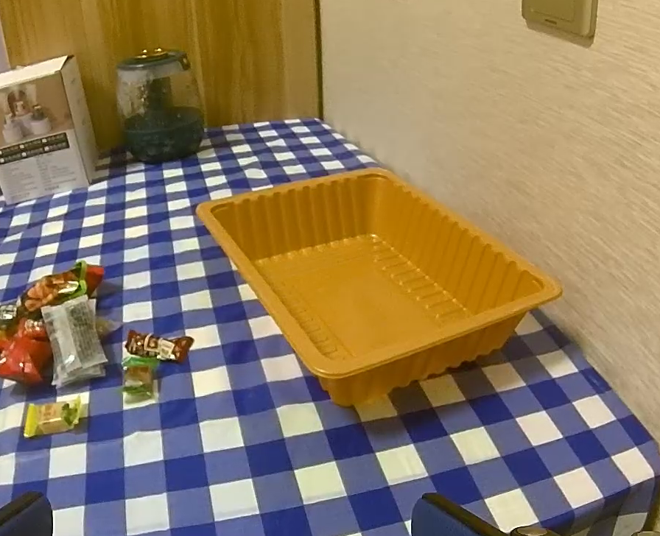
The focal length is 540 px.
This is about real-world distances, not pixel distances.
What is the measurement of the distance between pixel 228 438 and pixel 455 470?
153 mm

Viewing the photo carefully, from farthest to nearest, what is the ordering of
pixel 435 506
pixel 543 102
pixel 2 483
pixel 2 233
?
pixel 2 233
pixel 543 102
pixel 2 483
pixel 435 506

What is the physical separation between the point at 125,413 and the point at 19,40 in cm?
66.8

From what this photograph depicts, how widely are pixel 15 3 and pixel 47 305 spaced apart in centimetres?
55.5

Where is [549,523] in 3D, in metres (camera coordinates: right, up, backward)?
(0.143, -0.149, -0.298)

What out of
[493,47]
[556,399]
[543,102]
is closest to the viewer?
[556,399]

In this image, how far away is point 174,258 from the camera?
561 millimetres

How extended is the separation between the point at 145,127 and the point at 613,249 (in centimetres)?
62.5

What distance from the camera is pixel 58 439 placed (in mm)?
345

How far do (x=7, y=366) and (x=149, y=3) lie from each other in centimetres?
63.9

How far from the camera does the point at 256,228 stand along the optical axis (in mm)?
540

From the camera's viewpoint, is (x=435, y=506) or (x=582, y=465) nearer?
(x=435, y=506)

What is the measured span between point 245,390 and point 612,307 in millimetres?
298

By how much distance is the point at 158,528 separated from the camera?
11.31 inches

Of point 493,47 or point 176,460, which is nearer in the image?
point 176,460

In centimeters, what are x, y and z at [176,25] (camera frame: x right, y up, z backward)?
(-22.5, 39.8, -80.3)

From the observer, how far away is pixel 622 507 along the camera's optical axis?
0.320m

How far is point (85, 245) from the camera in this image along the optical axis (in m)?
0.589

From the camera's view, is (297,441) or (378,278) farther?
(378,278)

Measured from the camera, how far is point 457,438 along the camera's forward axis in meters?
0.357

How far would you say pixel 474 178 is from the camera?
57.1cm

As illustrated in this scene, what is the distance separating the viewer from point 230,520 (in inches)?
11.64

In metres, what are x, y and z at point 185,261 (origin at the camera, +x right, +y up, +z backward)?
(-0.146, 0.008, -0.553)
